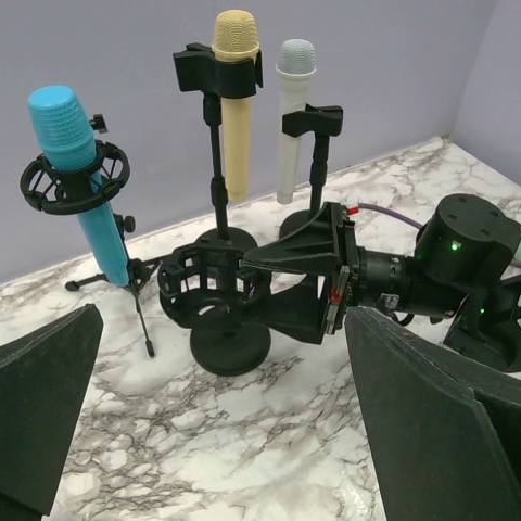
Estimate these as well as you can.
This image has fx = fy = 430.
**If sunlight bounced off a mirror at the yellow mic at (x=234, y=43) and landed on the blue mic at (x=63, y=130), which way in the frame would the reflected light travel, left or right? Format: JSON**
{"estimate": "left"}

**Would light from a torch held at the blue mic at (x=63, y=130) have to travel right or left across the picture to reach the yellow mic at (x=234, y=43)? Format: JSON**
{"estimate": "right"}

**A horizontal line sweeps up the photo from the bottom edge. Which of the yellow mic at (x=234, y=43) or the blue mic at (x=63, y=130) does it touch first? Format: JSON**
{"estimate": "the blue mic"}

